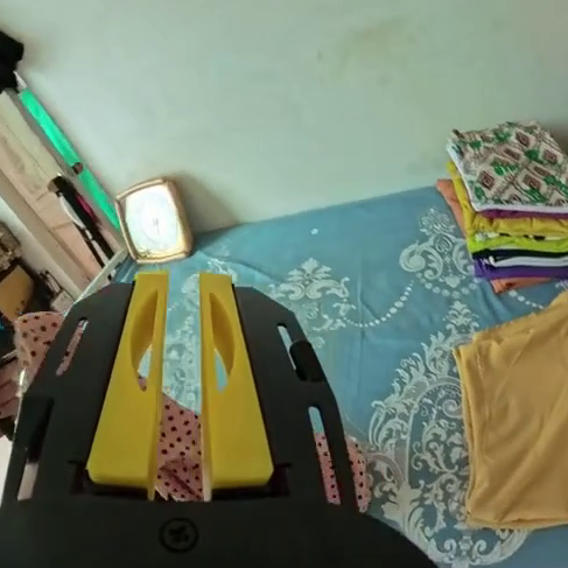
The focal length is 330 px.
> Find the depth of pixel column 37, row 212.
Roughly 180 centimetres.
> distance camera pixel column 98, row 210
Roughly 142 centimetres.
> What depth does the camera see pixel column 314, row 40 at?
Roughly 81 centimetres.
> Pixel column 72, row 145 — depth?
Roughly 125 centimetres.
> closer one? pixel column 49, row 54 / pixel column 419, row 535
Pixel column 419, row 535.
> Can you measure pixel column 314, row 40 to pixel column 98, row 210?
Roughly 125 centimetres.
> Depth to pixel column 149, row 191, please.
Roughly 128 centimetres.
